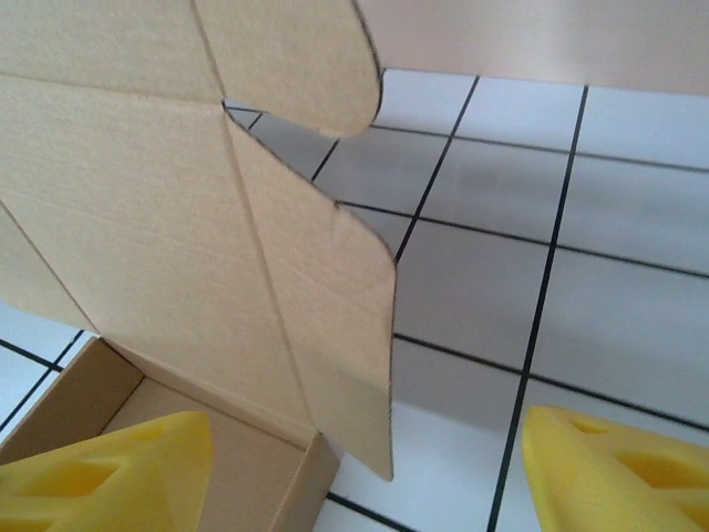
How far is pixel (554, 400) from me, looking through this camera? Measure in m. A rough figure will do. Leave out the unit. 0.24
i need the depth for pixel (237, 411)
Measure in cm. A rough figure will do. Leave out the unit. 25
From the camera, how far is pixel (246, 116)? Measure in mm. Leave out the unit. 453
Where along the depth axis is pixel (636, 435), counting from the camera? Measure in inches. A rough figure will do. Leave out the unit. 3
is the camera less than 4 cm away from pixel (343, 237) Nope.
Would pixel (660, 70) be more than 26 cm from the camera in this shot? Yep.
